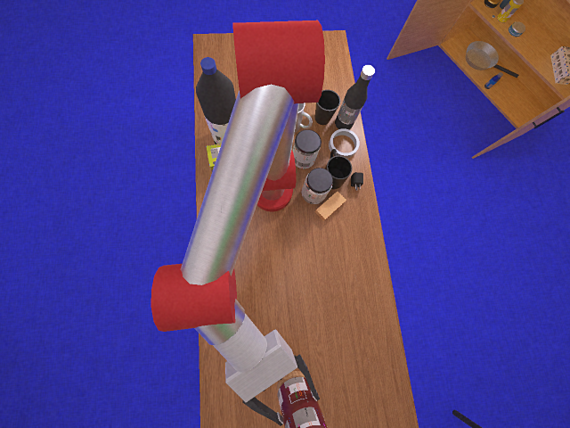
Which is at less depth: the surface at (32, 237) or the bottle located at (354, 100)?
the bottle located at (354, 100)
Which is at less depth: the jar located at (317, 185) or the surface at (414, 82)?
the jar located at (317, 185)
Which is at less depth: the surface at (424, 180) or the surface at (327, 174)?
the surface at (327, 174)
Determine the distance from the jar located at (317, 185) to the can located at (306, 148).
11.2 centimetres
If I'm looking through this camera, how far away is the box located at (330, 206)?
81.1 centimetres
